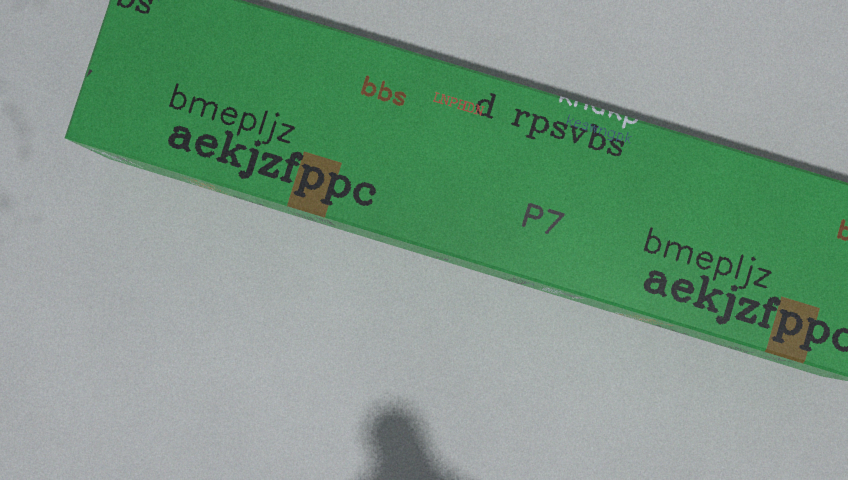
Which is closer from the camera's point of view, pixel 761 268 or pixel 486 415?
pixel 761 268

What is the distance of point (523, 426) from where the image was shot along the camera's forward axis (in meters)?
0.295

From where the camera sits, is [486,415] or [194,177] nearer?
[194,177]

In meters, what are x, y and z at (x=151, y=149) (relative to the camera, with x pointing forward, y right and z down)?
(0.261, -0.067, -0.022)

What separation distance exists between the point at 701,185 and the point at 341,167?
0.290 feet

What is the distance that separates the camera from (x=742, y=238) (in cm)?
25.9

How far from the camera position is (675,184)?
260mm

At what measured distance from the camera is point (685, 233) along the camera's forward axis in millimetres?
259

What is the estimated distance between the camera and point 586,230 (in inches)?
10.20

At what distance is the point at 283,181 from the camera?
0.260m

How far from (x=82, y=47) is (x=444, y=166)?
0.117 metres

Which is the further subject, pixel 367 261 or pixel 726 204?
pixel 367 261

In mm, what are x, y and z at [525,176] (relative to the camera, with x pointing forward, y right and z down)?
(260, 25, -16)

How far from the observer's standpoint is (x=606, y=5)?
0.303 m

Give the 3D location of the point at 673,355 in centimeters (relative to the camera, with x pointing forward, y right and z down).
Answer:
(29.6, 7.0, 3.2)

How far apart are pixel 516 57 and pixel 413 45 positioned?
3.0cm

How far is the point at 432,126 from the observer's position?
10.27 inches

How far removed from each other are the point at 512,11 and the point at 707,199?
0.083 metres

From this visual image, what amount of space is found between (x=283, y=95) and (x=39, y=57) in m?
0.087

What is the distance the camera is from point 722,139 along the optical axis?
300 mm

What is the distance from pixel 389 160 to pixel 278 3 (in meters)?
0.072
